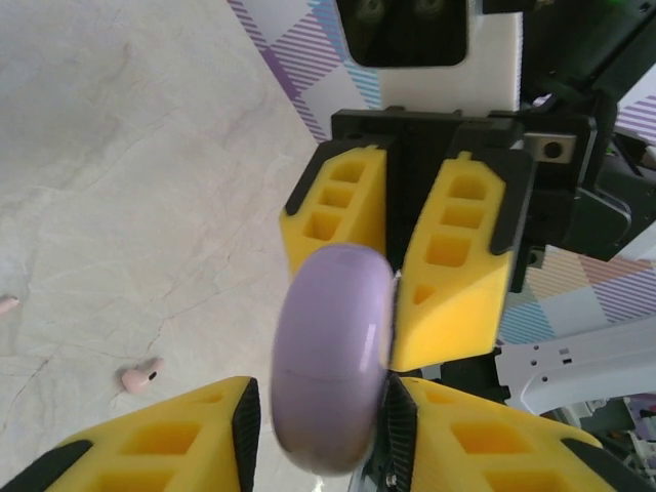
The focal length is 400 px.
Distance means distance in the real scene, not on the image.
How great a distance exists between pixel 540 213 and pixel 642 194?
4.21 inches

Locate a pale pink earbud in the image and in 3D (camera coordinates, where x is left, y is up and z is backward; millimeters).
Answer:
(141, 377), at (118, -85, -261)

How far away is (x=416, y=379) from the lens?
0.086 m

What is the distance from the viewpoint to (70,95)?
30.7cm

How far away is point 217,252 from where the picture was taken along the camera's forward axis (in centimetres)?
37.0

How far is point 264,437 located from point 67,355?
16.8cm

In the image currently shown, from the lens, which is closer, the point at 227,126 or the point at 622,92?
the point at 622,92

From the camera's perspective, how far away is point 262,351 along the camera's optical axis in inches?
14.49

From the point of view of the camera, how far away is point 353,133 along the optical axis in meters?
0.153

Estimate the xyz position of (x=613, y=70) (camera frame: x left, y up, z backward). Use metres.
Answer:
(-0.132, 0.080, -0.180)

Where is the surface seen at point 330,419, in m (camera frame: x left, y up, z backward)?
(-0.002, -0.034, -0.079)

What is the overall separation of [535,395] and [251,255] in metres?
0.314

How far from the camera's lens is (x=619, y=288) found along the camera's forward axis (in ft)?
2.184

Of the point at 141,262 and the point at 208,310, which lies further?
the point at 208,310

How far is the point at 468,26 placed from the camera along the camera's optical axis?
121mm

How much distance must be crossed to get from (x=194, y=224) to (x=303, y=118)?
394mm

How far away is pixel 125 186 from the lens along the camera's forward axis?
0.317 metres

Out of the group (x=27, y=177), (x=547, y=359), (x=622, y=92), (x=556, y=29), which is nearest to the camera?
(x=556, y=29)
